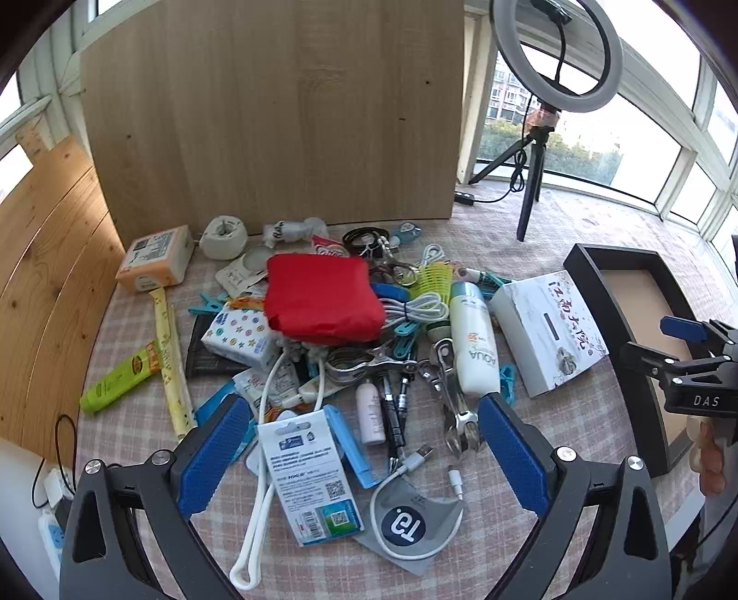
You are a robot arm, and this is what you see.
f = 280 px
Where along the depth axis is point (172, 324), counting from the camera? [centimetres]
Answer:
It's 29.2 centimetres away.
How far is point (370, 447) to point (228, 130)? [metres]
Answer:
It comes to 0.392 metres.
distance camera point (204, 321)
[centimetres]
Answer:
29.1 centimetres from the camera.
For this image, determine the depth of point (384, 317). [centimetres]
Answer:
I'd say 23.7 centimetres.
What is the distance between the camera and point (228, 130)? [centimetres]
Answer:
Approximately 27.1 centimetres.
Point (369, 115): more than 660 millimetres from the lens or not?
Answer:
No
